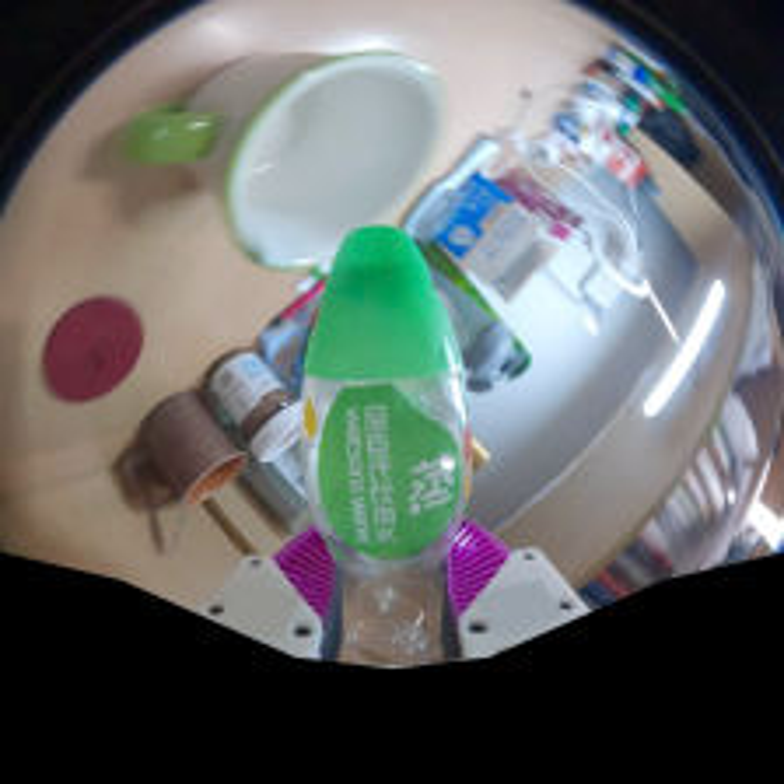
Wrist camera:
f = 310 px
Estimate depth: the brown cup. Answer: 23.3 centimeters.
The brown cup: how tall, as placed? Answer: 9.1 centimeters.
